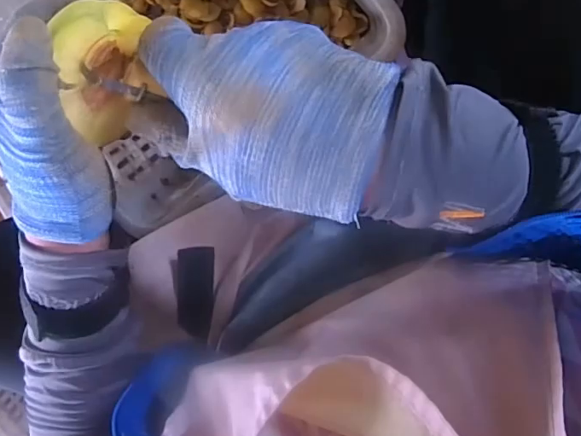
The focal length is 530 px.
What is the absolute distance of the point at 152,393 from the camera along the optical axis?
0.304 meters

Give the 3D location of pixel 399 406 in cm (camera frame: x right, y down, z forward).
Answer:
(4.5, 7.5, 19.7)

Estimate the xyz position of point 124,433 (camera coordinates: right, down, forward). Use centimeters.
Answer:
(-8.1, 11.3, 24.4)

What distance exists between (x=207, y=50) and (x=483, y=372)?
0.582 ft

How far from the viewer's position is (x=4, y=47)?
0.631 ft

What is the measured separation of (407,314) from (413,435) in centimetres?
7.4

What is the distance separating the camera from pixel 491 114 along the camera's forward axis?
0.227 m

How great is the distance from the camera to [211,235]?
1.519ft

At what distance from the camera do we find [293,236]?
1.365 ft

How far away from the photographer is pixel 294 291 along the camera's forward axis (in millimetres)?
380

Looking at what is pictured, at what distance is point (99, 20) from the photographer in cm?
21.9

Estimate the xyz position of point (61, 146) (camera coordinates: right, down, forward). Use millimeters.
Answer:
(-99, -30, 210)

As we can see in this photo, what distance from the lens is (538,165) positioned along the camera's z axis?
22.5 cm

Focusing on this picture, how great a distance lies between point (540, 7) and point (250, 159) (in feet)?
0.599

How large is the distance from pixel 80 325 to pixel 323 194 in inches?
6.31

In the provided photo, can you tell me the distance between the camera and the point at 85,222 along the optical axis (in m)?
0.245
